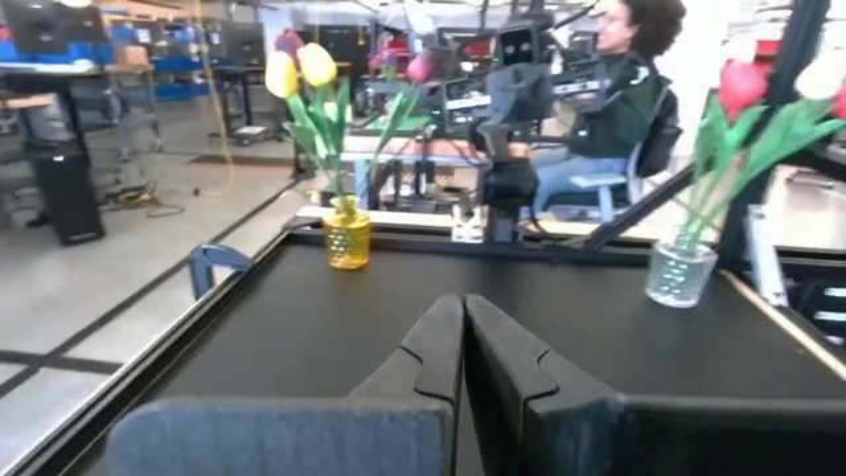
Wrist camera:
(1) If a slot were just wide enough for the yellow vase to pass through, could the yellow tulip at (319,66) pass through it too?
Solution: yes
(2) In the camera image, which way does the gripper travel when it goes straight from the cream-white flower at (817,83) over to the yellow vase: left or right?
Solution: left
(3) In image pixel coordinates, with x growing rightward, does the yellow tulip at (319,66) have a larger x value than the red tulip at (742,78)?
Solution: no
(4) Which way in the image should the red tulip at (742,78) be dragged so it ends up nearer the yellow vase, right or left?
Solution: left
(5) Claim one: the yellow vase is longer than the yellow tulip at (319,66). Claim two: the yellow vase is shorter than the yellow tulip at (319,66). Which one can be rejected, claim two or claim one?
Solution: claim two
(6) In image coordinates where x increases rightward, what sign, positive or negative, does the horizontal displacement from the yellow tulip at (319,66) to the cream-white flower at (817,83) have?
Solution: positive
